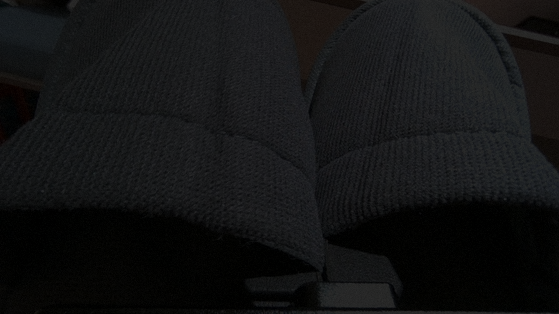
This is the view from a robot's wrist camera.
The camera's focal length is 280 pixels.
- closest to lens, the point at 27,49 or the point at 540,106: The point at 540,106.
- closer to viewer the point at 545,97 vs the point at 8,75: The point at 545,97.
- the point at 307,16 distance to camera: 53.6 centimetres.
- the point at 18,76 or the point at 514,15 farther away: The point at 514,15.
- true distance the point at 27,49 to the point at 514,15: 140.7 centimetres.
